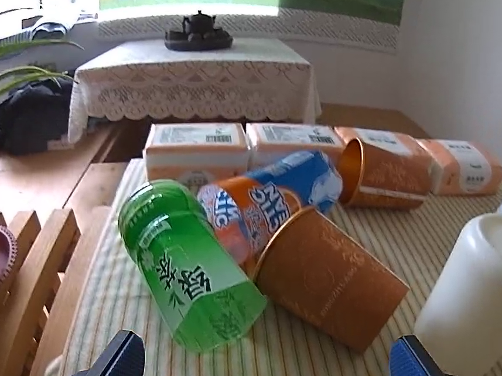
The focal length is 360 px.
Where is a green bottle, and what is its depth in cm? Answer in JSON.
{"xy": [208, 302], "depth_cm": 19.4}
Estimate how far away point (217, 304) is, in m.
0.199
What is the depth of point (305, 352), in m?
0.231
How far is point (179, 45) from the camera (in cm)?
107.9
